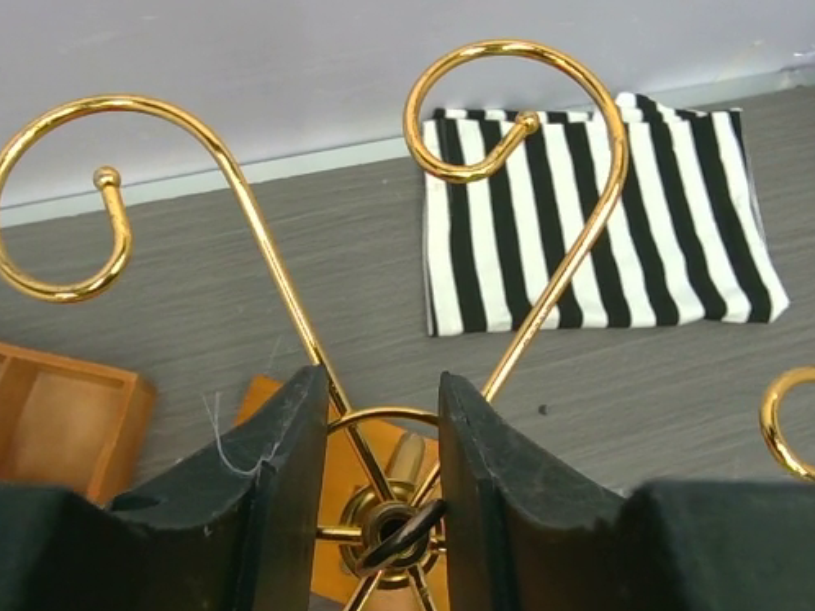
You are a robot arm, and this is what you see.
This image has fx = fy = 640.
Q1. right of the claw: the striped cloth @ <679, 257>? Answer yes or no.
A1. yes

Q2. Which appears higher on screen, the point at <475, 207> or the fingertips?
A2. the point at <475, 207>

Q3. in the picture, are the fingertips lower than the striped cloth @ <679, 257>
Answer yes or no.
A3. yes

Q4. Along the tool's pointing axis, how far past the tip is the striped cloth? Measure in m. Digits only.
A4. 0.281

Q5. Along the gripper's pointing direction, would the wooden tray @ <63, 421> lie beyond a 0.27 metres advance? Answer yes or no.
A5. no

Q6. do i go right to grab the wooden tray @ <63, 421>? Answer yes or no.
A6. no

